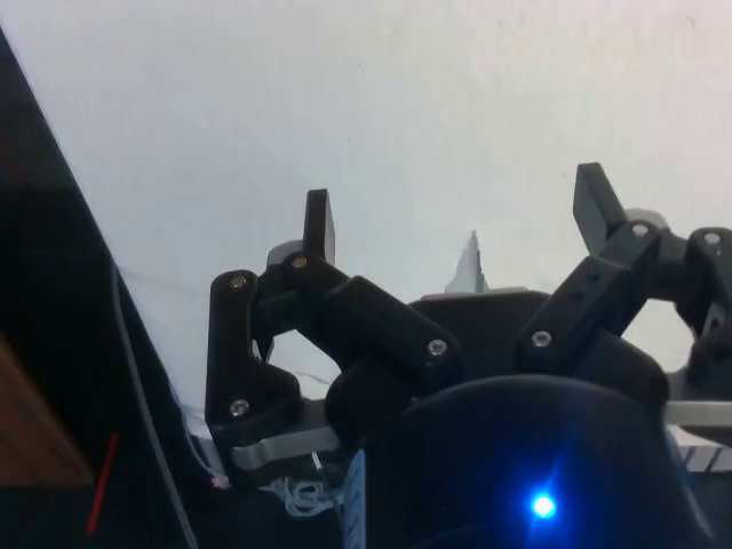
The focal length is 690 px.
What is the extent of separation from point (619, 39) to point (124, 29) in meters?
0.381

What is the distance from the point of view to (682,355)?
2.745ft

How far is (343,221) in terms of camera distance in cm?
68.0

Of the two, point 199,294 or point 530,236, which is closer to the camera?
point 530,236

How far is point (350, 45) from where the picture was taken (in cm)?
54.6

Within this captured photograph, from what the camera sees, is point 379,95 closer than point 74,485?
Yes

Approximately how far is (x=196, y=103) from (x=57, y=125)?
12.3cm

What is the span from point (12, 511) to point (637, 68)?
1.753 m

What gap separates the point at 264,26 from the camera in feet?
1.756

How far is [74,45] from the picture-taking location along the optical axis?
545 mm

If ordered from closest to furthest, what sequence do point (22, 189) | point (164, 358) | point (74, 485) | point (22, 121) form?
point (164, 358)
point (22, 121)
point (22, 189)
point (74, 485)

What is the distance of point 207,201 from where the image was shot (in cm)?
66.3

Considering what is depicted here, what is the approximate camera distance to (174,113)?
59.2 cm

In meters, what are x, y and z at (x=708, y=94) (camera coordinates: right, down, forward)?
(0.281, -0.159, 0.579)

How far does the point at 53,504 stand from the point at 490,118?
1.610 meters

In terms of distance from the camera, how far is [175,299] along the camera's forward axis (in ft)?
2.508

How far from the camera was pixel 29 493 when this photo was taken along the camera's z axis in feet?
5.778

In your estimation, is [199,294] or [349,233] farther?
[199,294]

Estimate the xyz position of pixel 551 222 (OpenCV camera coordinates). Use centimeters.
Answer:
(17.9, -6.3, 68.0)

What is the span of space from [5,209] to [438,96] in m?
1.169

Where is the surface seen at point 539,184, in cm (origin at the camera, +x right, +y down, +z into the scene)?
(15.8, -9.5, 64.6)

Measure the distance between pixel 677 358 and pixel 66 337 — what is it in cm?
139.4

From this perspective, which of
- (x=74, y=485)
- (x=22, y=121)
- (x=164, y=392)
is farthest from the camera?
(x=74, y=485)
